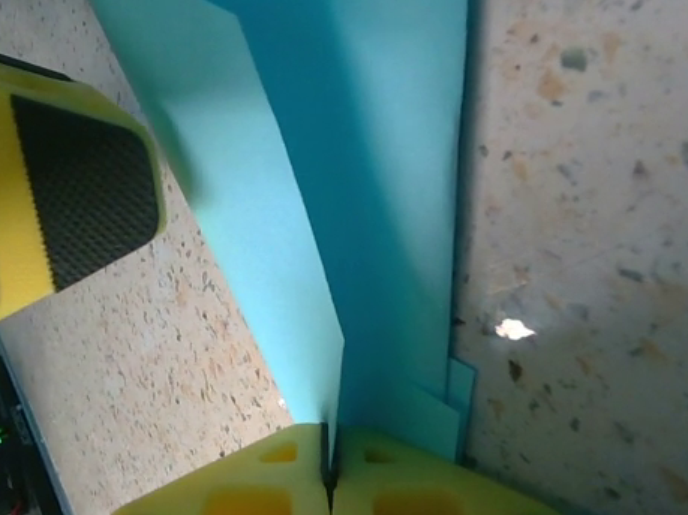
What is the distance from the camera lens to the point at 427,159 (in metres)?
0.071

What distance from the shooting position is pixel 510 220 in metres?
0.068

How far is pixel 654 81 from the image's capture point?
0.053 m

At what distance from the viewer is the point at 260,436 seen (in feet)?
0.417

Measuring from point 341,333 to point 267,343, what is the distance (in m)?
0.021

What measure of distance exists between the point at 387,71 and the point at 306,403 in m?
0.056

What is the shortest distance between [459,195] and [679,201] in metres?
0.025

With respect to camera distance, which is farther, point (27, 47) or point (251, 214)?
point (27, 47)

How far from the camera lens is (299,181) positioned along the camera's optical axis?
82 mm

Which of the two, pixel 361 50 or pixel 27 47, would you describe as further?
pixel 27 47

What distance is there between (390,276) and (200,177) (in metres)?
0.037

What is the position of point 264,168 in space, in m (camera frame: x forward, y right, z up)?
(0.085, -0.012, 0.013)

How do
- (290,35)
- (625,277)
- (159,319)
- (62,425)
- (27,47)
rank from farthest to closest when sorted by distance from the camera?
(62,425)
(27,47)
(159,319)
(290,35)
(625,277)

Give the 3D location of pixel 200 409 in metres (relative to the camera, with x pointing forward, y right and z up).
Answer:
(0.151, -0.037, -0.039)

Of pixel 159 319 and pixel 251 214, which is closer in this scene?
pixel 251 214

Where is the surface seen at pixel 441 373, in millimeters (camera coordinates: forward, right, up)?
(78, 13, -15)

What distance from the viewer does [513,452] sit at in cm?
7.3

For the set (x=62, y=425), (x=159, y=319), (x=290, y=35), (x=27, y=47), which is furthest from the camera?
(x=62, y=425)

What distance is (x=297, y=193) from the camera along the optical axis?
82mm

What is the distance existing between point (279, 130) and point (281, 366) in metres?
0.041

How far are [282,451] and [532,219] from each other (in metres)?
0.045

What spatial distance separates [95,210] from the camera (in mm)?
82

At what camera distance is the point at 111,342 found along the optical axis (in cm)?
20.6
